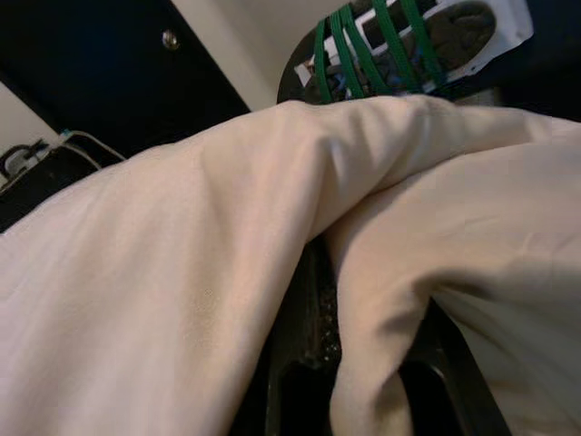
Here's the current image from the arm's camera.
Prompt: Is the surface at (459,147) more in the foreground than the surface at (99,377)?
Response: No.

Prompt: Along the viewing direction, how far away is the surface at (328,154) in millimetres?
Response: 85 mm.

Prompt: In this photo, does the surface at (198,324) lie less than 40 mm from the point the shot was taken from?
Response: No.

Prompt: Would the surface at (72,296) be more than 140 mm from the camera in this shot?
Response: No.

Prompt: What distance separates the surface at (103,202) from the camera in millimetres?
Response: 97 mm.

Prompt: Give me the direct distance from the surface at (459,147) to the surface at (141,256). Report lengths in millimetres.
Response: 89 mm.

